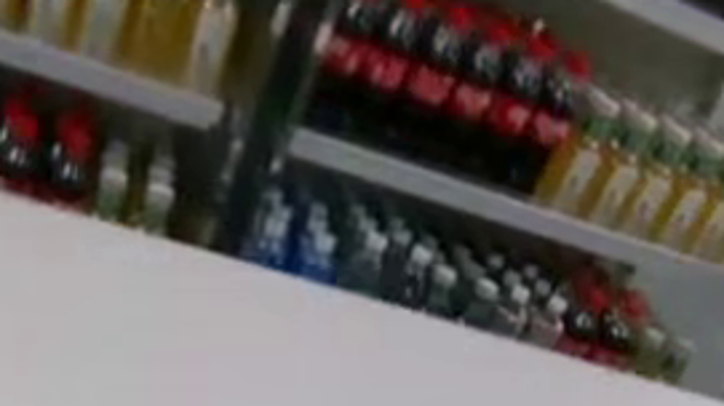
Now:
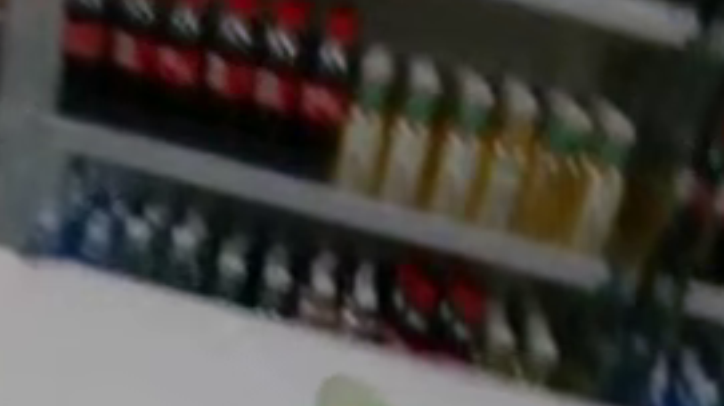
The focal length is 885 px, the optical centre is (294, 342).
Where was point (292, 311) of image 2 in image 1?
out of view
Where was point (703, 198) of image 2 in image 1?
[306, 38]
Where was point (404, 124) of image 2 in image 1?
out of view
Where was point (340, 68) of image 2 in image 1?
out of view
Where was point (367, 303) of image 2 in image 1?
out of view
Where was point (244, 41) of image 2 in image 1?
out of view
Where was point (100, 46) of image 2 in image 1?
out of view
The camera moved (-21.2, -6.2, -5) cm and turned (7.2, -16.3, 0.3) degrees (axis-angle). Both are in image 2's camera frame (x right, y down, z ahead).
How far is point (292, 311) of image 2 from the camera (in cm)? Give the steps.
Match in image 1: out of view, so can't triangulate
Depth by eye ≈ 138.9 cm
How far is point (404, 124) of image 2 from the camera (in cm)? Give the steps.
Match in image 1: out of view, so can't triangulate
Depth by eye ≈ 127.1 cm
